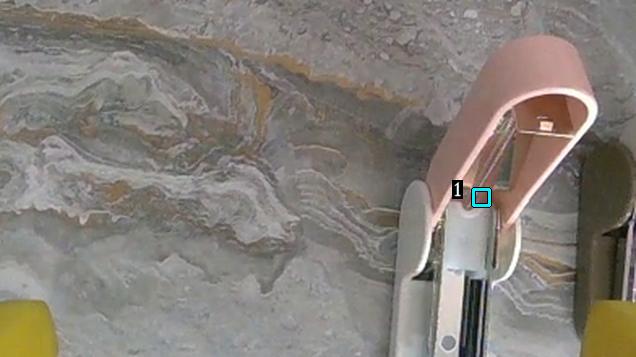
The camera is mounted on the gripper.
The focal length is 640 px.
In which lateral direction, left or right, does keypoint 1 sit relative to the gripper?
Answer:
right
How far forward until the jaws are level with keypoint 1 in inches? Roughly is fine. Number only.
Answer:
3
